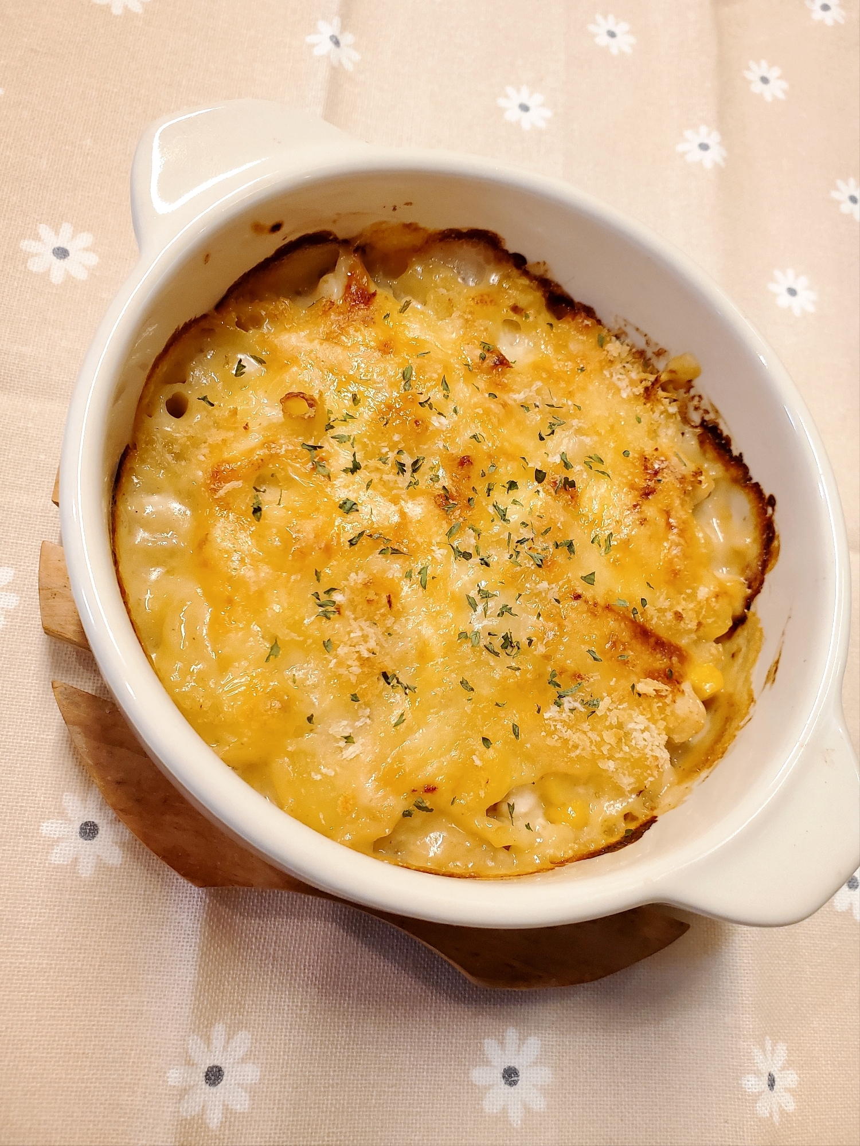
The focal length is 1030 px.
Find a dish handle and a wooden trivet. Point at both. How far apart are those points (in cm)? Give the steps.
Dish handle: pixel (217, 159), depth ≈ 21.3 cm
Wooden trivet: pixel (245, 867), depth ≈ 23.0 cm
Gap across the image ≈ 15.1 cm
Depth gap = 23.0 - 21.3 = 1.7 cm
Straight-line distance = √(gap across the image² + depth gap²) = √(15.1² + 1.7²) = 15.2 cm
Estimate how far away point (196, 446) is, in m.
0.223
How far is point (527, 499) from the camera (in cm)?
23.2
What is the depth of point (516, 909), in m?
0.187
